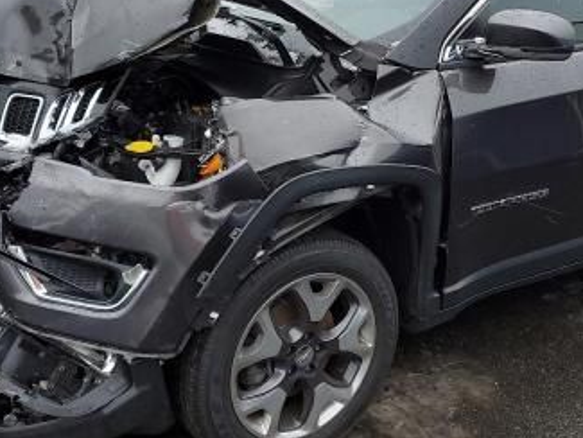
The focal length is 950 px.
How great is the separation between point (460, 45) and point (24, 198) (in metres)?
1.59

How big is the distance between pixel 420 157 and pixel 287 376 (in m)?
0.84

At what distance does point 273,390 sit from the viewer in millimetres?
3086

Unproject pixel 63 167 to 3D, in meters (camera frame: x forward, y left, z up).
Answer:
(2.73, 0.65, 0.15)

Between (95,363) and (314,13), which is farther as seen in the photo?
(314,13)

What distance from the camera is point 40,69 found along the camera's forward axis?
2.94 meters

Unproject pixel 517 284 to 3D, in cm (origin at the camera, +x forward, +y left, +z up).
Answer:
(377, -90, -26)

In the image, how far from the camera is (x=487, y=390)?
381cm

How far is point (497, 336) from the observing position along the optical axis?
4.27 metres

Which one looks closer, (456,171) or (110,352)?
(110,352)

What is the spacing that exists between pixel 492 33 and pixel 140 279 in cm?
149

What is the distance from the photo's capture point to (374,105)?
3.19 metres

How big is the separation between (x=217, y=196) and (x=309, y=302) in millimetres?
569

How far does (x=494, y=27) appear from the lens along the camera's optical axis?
3.23 meters

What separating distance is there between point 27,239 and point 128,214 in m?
0.33

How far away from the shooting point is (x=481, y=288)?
3600mm

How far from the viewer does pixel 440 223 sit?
3339mm

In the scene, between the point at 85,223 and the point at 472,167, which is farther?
the point at 472,167

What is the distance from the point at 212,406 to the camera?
2.91 metres

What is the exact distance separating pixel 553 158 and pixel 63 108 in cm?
183

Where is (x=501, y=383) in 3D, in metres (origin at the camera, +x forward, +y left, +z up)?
(3.87, -0.85, -0.67)
